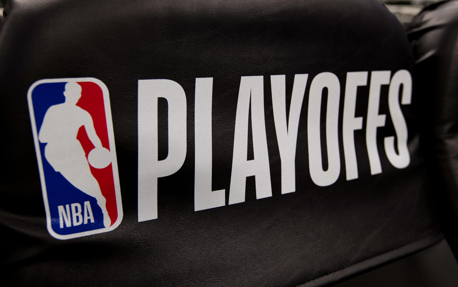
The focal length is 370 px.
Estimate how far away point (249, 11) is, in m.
0.38
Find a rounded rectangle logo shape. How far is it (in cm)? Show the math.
Pixel: (75, 156)
Endpoints: (64, 79), (87, 234)
Size in the image = √((87 - 64)² + (234 - 79)²) = 157 px
True size ≈ 13.8 cm
Distance = focal length × true size / size in the image = 370 × 13.8 / 157 = 32.5 cm
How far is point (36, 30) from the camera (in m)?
0.31
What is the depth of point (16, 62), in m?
0.30
